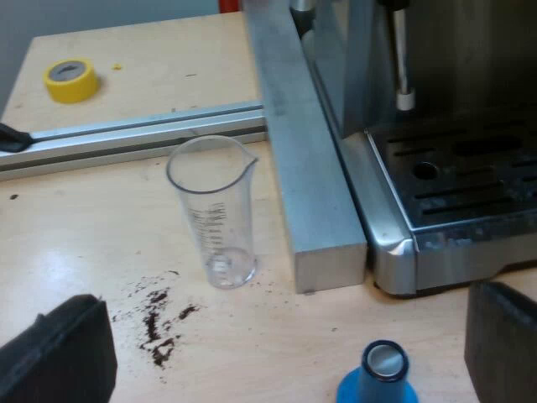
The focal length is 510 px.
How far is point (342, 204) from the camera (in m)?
0.378
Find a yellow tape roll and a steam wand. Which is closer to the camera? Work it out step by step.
Yellow tape roll: pixel (71, 80), depth ≈ 56.8 cm
Steam wand: pixel (404, 59), depth ≈ 37.1 cm
Compare the depths: 37.1 < 56.8
Answer: steam wand
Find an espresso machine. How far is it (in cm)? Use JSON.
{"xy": [436, 126], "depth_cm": 41.8}
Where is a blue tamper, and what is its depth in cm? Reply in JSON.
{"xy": [379, 378], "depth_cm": 26.8}
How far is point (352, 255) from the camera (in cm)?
36.3
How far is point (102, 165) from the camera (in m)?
0.505
